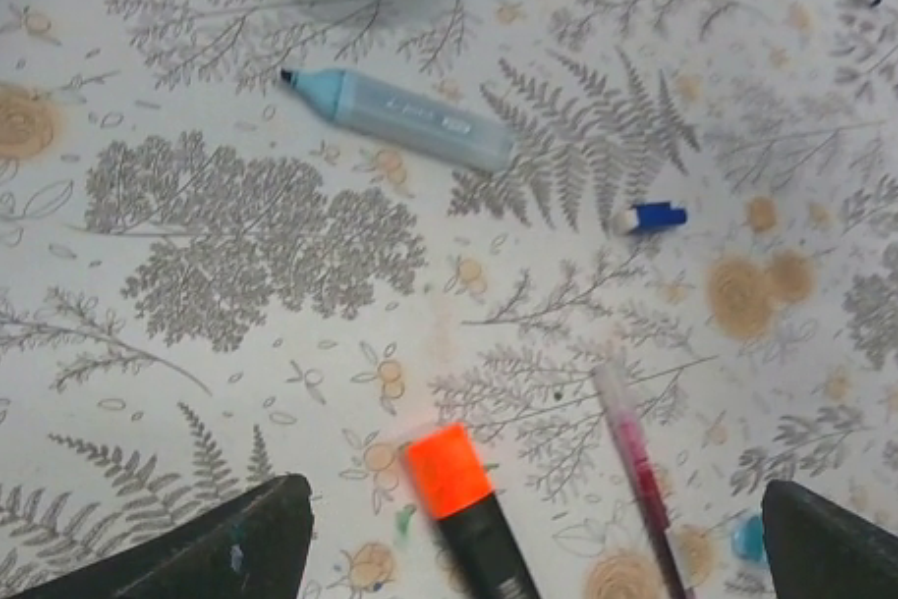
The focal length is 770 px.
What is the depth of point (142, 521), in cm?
27.5
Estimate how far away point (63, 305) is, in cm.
27.7
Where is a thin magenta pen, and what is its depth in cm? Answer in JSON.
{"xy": [651, 503], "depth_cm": 36.0}
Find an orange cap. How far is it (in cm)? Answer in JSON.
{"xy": [449, 470], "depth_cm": 31.1}
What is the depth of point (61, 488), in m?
0.266
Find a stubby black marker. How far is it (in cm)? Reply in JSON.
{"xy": [492, 568], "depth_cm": 31.2}
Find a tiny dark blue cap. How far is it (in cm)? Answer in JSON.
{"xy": [657, 218], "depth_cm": 38.4}
